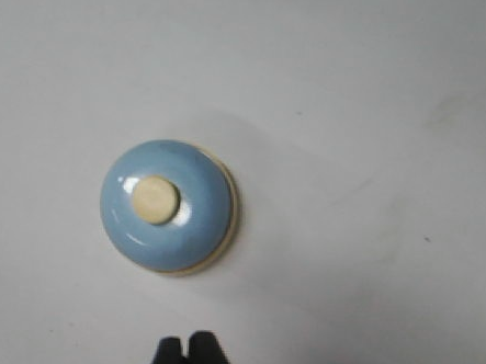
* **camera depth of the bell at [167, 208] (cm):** 23
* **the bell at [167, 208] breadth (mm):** 65
